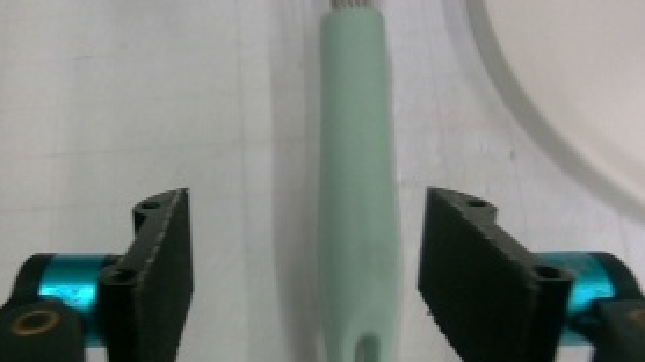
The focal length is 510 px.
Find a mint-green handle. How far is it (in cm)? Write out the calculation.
Location: (358, 210)
Opposite edges: (319, 210), (395, 210)
Size in pixels = 395 − 319 = 76 px
Real size ≈ 2.4 cm
Distance = focal length × real size ÷ size in pixels = 510 × 2.4 ÷ 76 = 16.1 cm
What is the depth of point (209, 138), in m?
0.19
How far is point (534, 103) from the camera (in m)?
0.17
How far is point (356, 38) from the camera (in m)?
0.16
